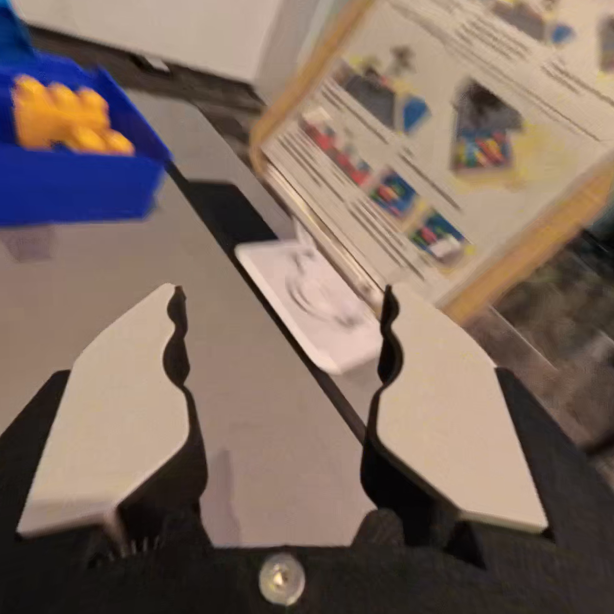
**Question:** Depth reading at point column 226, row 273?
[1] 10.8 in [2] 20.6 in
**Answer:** 2

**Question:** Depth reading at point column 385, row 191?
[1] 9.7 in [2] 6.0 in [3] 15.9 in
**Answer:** 3

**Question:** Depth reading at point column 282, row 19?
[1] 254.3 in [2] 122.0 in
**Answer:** 2

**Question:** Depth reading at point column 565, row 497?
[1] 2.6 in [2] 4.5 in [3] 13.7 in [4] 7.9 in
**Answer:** 1

